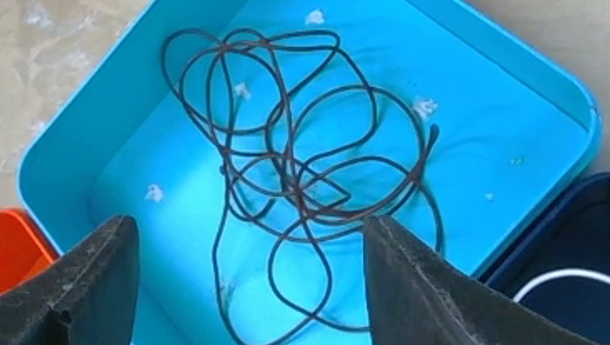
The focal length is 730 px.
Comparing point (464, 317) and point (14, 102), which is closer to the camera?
point (464, 317)

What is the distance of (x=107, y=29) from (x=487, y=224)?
0.23 m

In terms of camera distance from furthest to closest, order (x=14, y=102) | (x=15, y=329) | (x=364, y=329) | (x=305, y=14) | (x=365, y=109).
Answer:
(x=14, y=102), (x=305, y=14), (x=365, y=109), (x=364, y=329), (x=15, y=329)

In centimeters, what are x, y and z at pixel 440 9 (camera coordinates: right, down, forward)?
(5.5, -6.7, 29.8)

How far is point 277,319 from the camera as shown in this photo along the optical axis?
0.32 m

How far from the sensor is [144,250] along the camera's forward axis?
354 mm

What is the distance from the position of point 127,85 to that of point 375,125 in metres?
0.12

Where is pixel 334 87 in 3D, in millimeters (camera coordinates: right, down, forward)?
(13, -40, 339)

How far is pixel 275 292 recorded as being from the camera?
324mm

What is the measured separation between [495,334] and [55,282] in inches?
2.40

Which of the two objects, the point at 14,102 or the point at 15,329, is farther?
the point at 14,102

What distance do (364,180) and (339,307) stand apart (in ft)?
0.18

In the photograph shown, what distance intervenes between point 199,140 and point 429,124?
0.372 ft

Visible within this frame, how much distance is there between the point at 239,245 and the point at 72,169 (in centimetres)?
9.3

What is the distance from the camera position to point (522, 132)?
0.998 feet

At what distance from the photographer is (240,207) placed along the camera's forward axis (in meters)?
0.33

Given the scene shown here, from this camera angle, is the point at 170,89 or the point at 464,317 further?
the point at 170,89

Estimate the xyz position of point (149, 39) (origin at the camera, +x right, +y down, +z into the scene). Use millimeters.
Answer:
(-72, -62, 330)

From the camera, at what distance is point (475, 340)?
0.278 feet

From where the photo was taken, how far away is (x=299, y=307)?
0.32m

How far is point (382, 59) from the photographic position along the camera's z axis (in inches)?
13.14

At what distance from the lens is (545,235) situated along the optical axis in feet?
0.89

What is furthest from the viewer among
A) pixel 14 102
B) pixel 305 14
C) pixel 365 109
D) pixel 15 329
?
pixel 14 102
